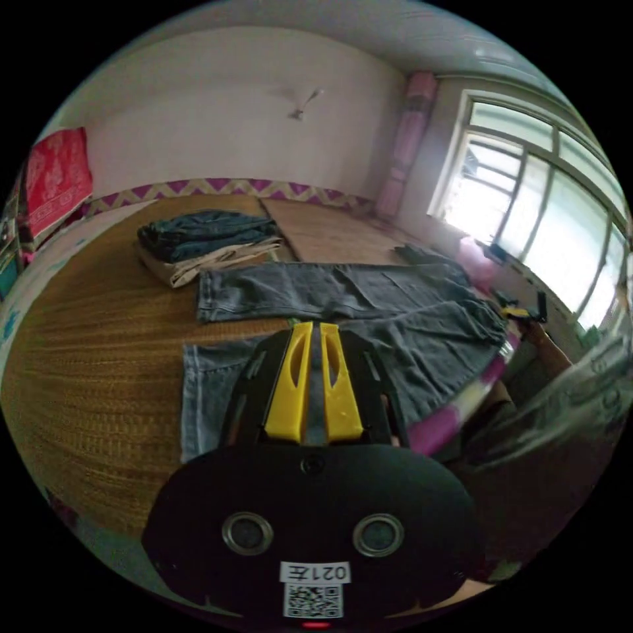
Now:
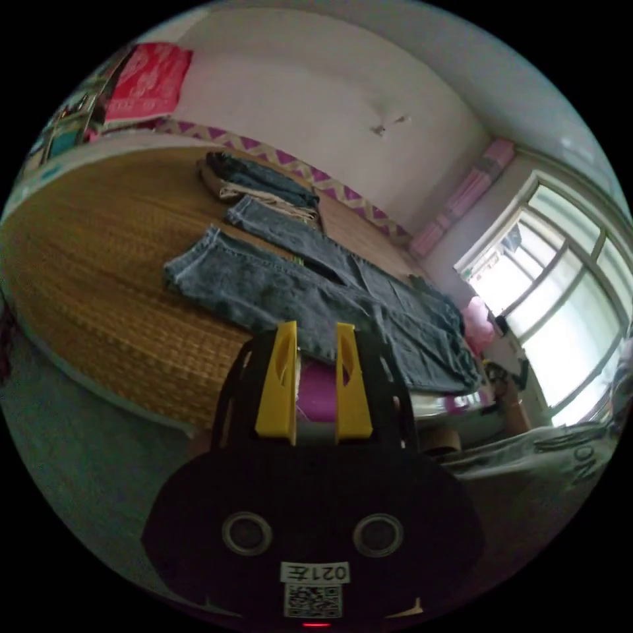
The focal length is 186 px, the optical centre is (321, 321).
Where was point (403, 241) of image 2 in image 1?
[368, 209]
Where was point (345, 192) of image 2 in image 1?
[292, 188]
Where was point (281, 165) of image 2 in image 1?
[218, 192]
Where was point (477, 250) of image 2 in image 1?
[443, 188]
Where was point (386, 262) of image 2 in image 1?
[367, 247]
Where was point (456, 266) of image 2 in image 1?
[430, 212]
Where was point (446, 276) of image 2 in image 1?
[424, 226]
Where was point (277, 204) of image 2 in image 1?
[236, 253]
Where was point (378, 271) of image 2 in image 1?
[367, 268]
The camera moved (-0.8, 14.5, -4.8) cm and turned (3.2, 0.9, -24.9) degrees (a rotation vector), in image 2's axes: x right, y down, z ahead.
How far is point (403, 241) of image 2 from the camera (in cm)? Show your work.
Same point in image 1: (368, 209)
Lens distortion: too large to triangulate
Depth by eye: about 252.8 cm
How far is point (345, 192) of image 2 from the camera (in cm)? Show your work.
Same point in image 1: (292, 188)
Lens distortion: too large to triangulate
Depth by eye: about 198.8 cm
